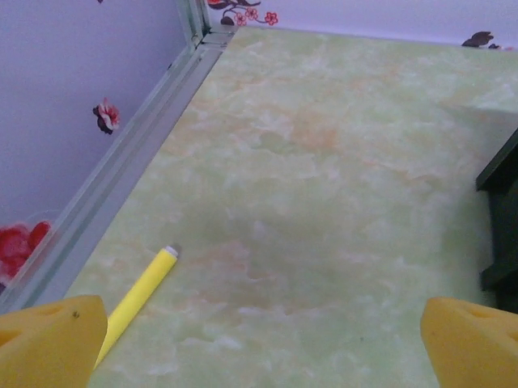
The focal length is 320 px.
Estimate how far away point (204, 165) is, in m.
0.318
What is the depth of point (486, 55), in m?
0.380
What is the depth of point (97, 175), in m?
0.356
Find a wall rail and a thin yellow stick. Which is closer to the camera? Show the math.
Wall rail: pixel (121, 202), depth ≈ 30.9 cm
Thin yellow stick: pixel (142, 291), depth ≈ 23.7 cm
Depths: 23.7 < 30.9
Closer to the camera: thin yellow stick
